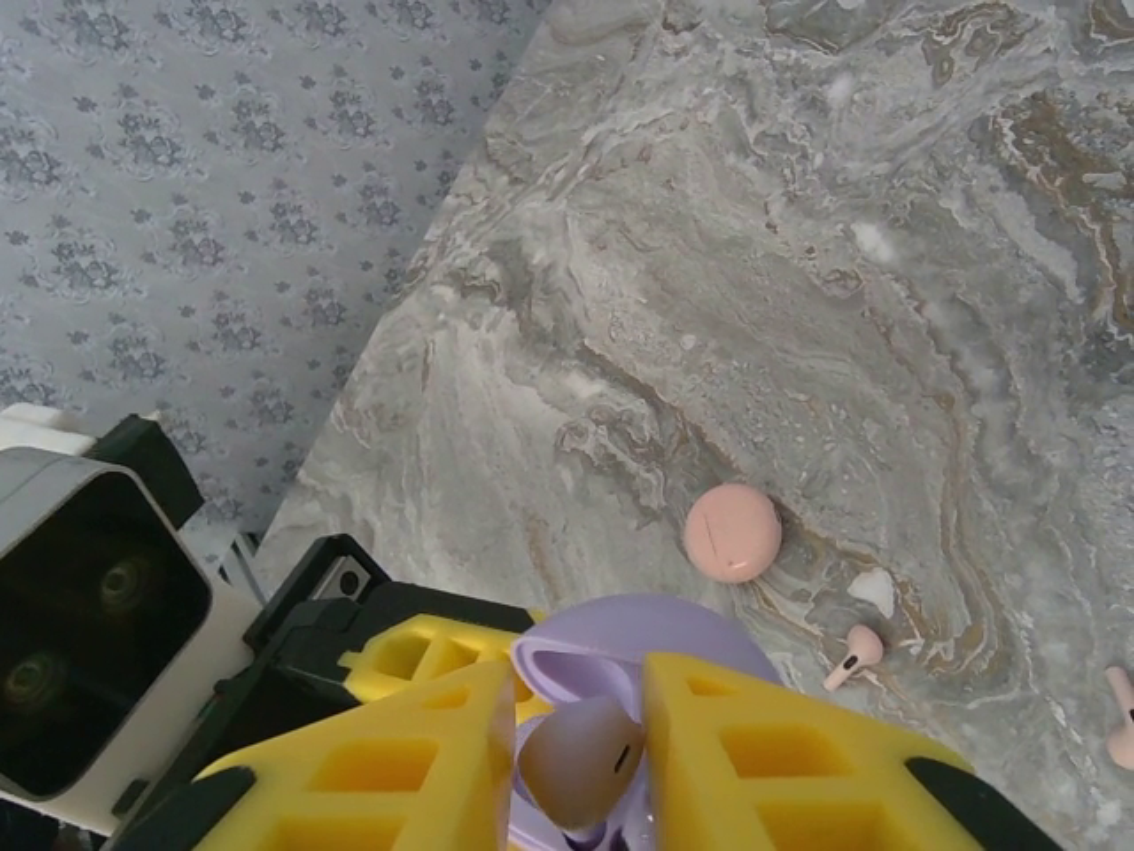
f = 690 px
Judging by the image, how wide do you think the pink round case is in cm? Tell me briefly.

It's about 4.8 cm across.

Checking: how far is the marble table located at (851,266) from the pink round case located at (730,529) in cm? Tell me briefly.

My estimate is 15.4 cm.

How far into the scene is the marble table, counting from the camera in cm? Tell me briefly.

Depth: 36.5 cm.

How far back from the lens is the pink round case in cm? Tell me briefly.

That's 33.8 cm.

